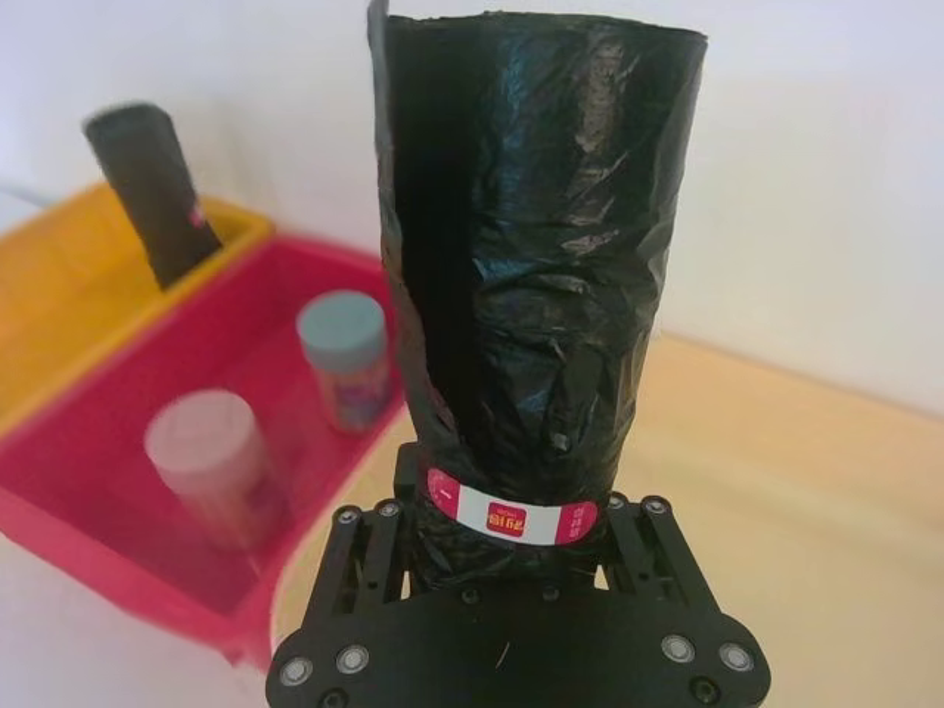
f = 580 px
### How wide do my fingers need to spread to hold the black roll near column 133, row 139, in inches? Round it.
2

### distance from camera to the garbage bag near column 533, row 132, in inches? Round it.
3

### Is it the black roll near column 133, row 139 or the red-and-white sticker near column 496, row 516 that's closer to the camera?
red-and-white sticker

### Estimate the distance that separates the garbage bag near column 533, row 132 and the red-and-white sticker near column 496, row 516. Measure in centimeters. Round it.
7

